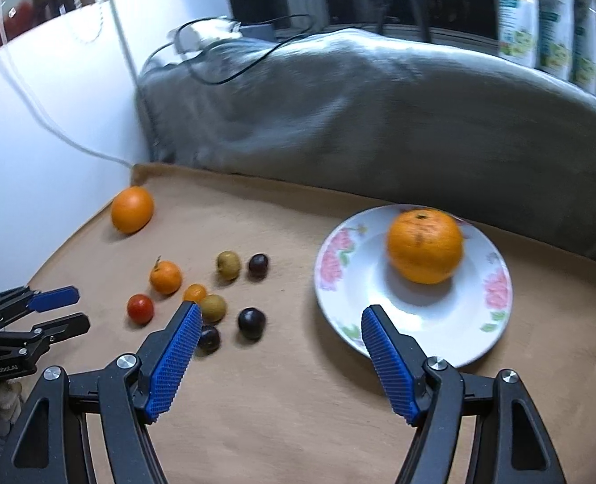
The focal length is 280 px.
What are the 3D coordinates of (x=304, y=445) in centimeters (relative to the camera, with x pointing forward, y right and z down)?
(15.5, 0.8, 14.4)

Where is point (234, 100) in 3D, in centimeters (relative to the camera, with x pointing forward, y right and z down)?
(30.3, -7.7, -17.5)

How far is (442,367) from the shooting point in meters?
0.071

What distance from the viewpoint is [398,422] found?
157 millimetres

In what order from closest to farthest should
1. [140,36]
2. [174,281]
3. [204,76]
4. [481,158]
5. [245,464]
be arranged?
[245,464], [481,158], [174,281], [204,76], [140,36]

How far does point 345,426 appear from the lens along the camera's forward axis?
16.3 cm

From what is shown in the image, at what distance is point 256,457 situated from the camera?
151mm

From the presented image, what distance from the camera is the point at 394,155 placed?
25.3 cm

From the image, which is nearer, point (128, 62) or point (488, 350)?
point (488, 350)

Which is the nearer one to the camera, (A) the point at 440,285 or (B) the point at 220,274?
(A) the point at 440,285

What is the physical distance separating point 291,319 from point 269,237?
11.1 centimetres

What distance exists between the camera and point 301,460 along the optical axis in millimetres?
147

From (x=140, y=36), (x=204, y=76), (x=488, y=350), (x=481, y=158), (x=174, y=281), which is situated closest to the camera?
(x=488, y=350)

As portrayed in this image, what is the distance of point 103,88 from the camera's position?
0.337 m

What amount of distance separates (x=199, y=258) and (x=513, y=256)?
354 mm

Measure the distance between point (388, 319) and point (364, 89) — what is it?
21.1cm

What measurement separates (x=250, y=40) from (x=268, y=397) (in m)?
0.377

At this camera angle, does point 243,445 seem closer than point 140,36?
Yes

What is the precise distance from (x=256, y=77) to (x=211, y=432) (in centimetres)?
35.4

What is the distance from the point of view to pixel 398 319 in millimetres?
216

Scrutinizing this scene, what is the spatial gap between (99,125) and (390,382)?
1.747 ft

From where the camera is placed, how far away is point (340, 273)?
0.791ft

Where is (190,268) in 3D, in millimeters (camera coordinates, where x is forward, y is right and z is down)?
(297, -122, 31)
